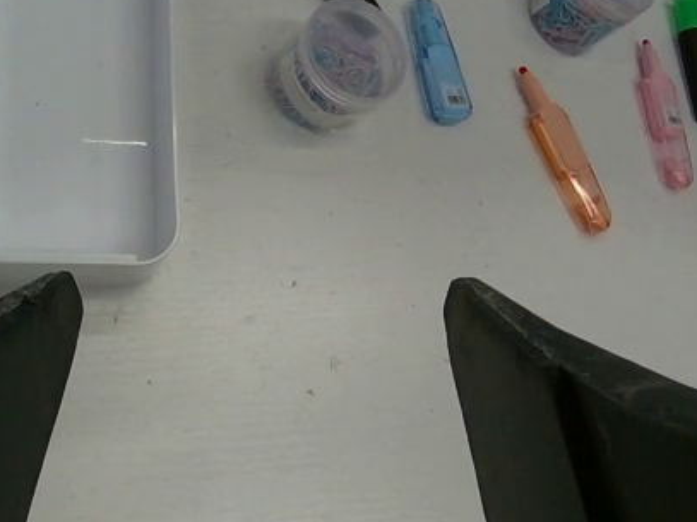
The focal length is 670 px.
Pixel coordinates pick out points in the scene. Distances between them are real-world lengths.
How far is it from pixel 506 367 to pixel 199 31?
30.7 centimetres

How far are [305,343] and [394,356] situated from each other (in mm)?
51

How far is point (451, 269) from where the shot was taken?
39.2cm

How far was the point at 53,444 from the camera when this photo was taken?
0.935 feet

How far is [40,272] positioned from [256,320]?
0.350ft

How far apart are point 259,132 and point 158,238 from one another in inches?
3.42

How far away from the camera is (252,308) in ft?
1.105

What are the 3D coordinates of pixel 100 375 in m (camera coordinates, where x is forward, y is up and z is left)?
(0.299, -0.052, 0.113)

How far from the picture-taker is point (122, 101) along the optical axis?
0.332 metres

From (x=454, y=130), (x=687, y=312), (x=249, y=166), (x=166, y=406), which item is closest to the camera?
(x=166, y=406)

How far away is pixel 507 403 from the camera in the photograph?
0.113 meters

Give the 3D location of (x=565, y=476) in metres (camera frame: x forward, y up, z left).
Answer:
(0.092, -0.028, -0.028)

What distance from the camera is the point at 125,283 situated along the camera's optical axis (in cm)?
30.9

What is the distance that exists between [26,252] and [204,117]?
0.116m

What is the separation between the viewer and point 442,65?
1.347 ft

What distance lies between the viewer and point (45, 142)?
311 mm

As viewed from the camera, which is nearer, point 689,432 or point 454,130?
point 689,432

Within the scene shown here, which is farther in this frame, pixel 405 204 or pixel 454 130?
pixel 454 130

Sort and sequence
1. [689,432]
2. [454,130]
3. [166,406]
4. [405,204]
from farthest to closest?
[454,130] → [405,204] → [166,406] → [689,432]

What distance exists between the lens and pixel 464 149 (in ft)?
1.370

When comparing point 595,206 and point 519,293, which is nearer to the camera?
point 519,293

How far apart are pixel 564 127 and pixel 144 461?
32.1 centimetres

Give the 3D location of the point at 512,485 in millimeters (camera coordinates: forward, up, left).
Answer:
(112, -35, -26)
